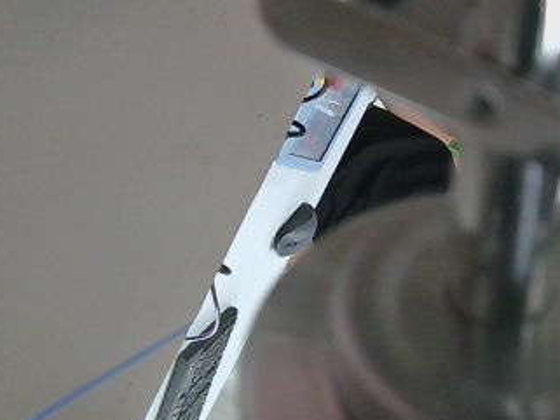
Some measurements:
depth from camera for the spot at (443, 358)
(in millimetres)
Roughly 119 millimetres.

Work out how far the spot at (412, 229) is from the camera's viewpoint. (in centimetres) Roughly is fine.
About 14 centimetres.

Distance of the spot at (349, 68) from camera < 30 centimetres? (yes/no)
yes

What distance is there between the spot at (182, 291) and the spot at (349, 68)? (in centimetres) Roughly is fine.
approx 56 centimetres

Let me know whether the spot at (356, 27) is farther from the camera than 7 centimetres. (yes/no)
yes

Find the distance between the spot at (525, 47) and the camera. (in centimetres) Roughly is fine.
Looks like 10 centimetres.

